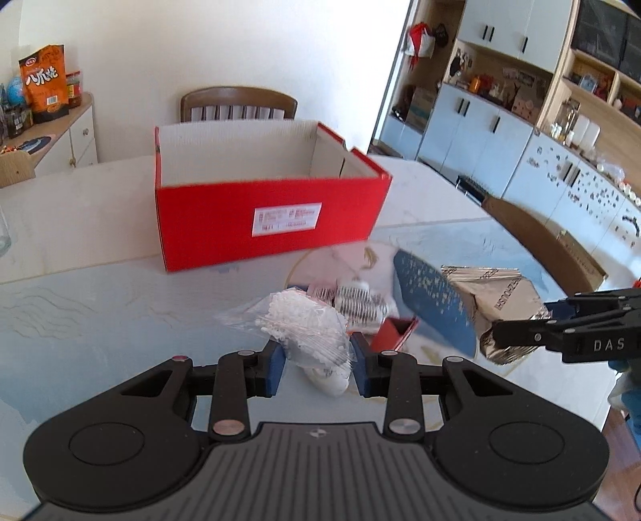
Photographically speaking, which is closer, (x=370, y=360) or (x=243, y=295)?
(x=370, y=360)

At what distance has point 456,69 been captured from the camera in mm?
2074

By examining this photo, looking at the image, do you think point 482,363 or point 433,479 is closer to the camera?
point 433,479

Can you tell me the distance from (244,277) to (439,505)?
0.320 meters

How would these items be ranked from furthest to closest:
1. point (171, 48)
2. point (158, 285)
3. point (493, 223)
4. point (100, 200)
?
point (171, 48) → point (493, 223) → point (100, 200) → point (158, 285)

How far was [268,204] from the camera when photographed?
12.14 inches

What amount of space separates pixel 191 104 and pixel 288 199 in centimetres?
92.1

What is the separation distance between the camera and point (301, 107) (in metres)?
1.189

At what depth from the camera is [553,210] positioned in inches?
61.65

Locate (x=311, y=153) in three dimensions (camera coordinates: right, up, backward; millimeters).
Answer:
(-10, 209, -521)

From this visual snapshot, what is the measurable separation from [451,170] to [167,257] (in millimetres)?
2600

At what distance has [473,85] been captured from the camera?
2019mm

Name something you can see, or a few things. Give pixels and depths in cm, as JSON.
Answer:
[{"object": "red box", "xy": [273, 225], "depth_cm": 33.4}]

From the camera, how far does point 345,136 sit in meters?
1.381

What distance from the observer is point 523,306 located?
0.662ft

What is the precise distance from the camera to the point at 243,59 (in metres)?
0.935

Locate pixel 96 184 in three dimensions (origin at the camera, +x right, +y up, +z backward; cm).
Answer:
(-39.4, 14.9, -41.6)

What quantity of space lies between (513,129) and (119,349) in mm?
2459
